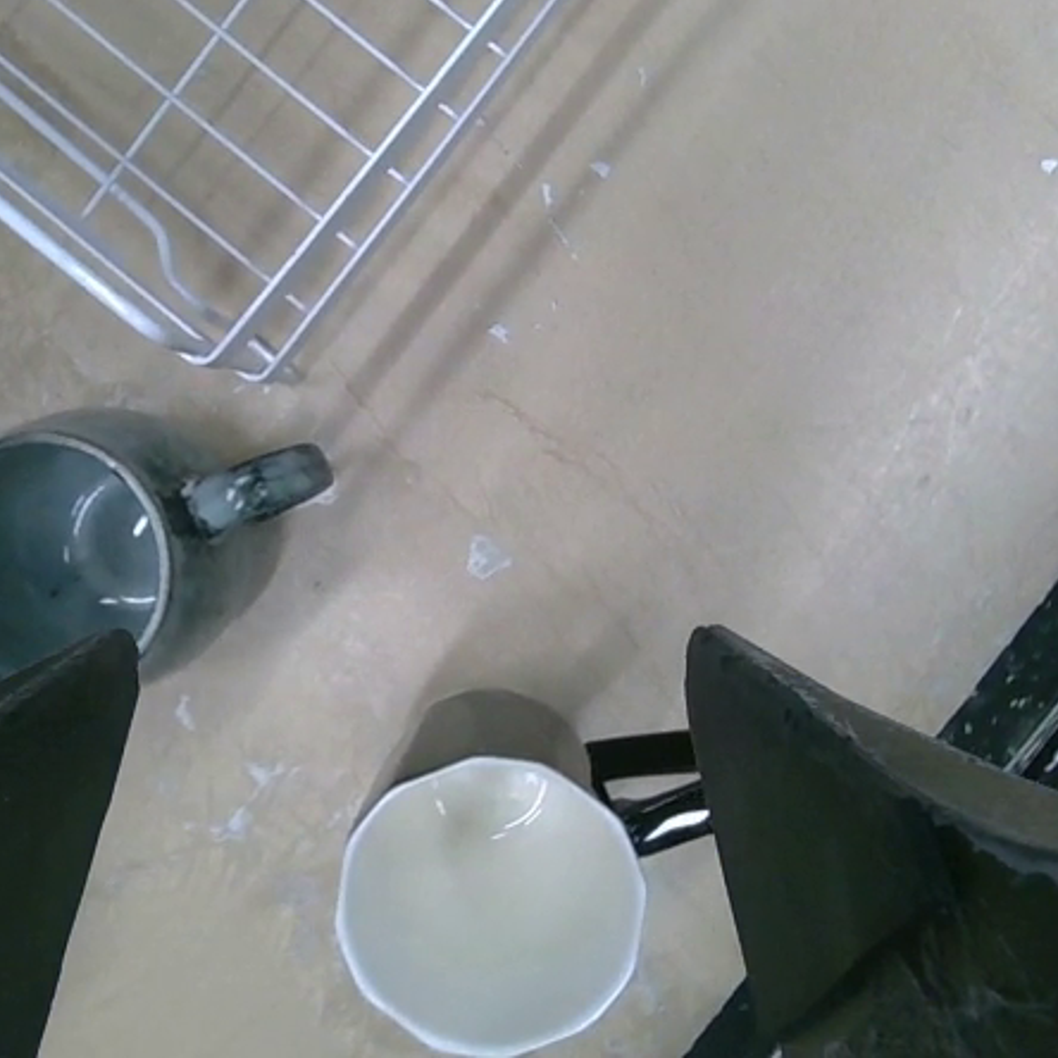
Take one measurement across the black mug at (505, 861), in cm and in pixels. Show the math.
Actual size ≈ 8.1 cm
Edges: (373, 789), (637, 933)
Apparent size = sqrt((637 - 373)^2 + (933 - 789)^2) = 301 px
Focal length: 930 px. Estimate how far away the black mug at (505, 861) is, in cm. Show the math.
Distance from the camera = focal length * actual size / apparent size = 930 * 8.1 / 301 = 25.0 cm
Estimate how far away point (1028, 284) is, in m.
0.342
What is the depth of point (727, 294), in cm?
34.7
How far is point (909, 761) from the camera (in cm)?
8.9
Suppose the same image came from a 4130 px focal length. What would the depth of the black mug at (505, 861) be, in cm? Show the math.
Distance from the camera = focal length * actual size / apparent size = 4130 * 8.1 / 301 = 111.1 cm
